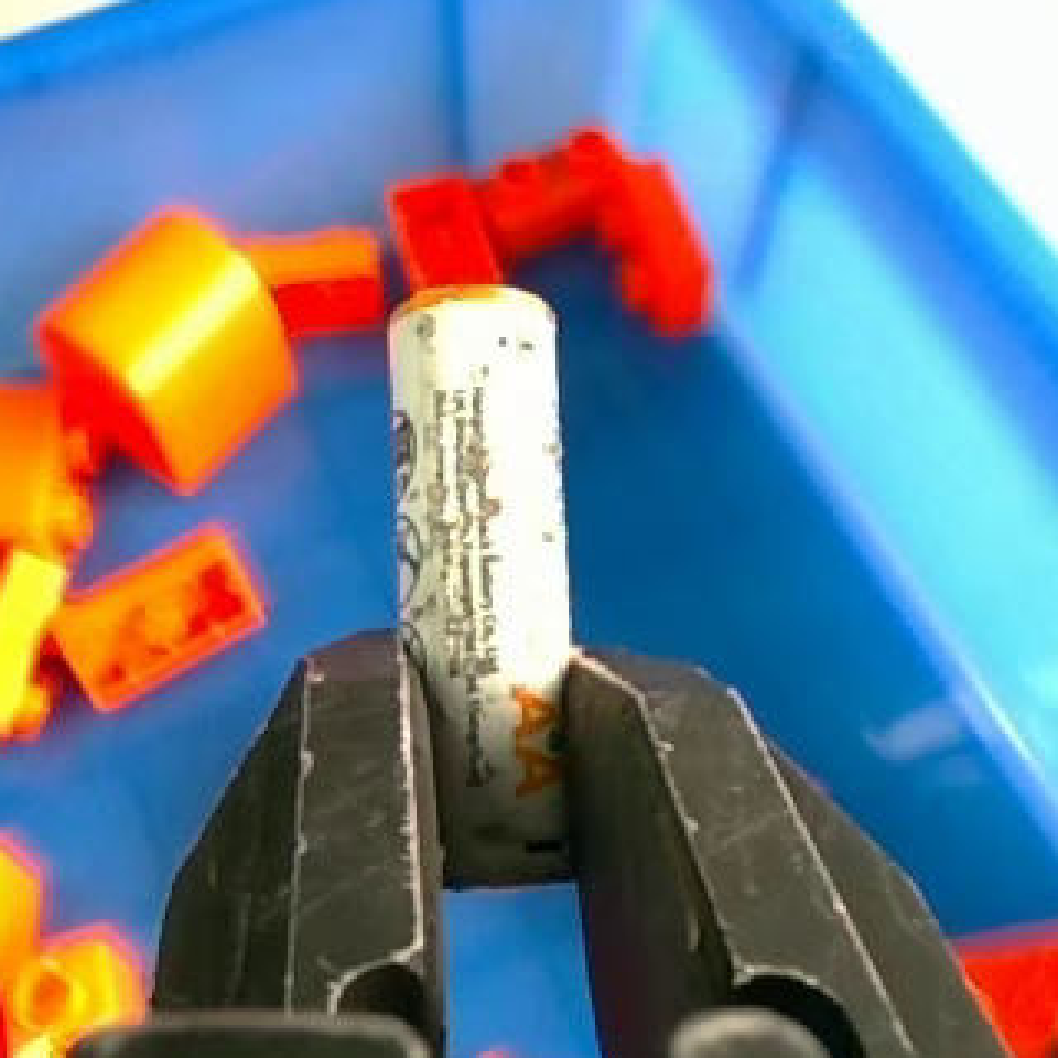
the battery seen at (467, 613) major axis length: 0.047 m
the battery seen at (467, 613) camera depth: 0.100 m
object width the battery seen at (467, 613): 0.013 m
